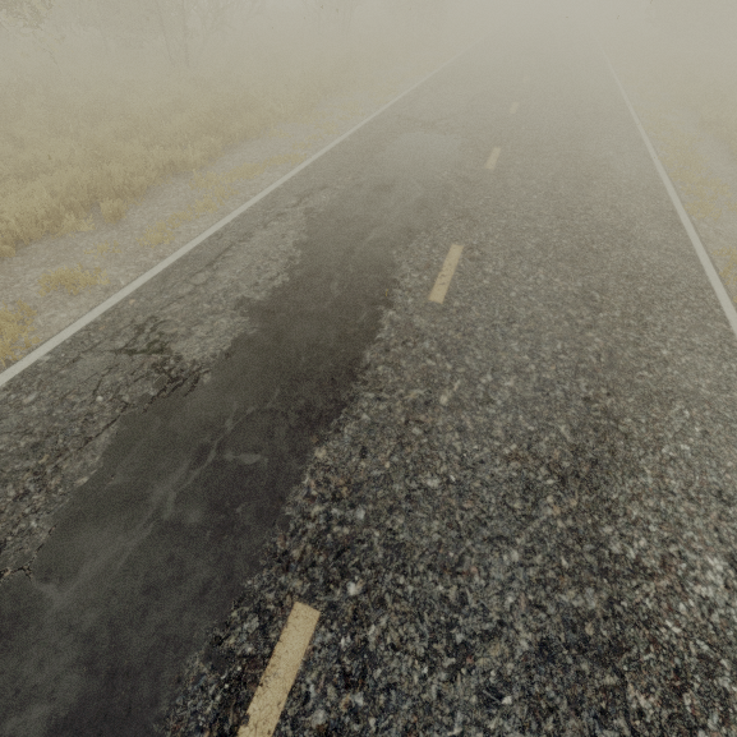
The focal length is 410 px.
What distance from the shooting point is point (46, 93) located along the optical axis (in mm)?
10755

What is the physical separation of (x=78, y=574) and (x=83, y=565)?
55mm

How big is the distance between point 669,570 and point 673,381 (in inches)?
84.4

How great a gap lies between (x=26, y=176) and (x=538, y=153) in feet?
34.5

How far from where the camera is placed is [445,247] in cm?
589

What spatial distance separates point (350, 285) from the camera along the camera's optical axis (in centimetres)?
512

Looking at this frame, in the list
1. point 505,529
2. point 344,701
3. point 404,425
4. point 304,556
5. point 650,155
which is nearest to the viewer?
point 344,701

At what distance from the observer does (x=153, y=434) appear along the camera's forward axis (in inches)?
137

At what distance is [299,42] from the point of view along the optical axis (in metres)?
19.0

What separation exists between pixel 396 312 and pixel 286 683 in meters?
3.51

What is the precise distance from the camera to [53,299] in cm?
512

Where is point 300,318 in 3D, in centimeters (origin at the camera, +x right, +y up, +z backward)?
(-77, 57, -463)

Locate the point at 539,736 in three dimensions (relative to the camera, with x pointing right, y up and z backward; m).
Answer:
(0.91, -1.96, -2.23)

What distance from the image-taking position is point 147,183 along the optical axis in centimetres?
741

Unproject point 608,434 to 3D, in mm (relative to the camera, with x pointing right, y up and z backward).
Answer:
(2162, -595, -3680)

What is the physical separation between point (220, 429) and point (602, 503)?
3152 mm

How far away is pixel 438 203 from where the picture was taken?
6.97 metres

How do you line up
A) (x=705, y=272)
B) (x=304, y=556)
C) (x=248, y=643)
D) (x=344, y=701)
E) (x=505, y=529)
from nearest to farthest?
(x=344, y=701) < (x=248, y=643) < (x=304, y=556) < (x=505, y=529) < (x=705, y=272)

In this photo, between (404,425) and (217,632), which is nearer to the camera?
(217,632)

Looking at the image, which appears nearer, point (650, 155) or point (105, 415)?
point (105, 415)

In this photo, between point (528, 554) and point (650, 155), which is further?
point (650, 155)

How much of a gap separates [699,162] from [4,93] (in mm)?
18148

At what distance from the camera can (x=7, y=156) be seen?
807 cm
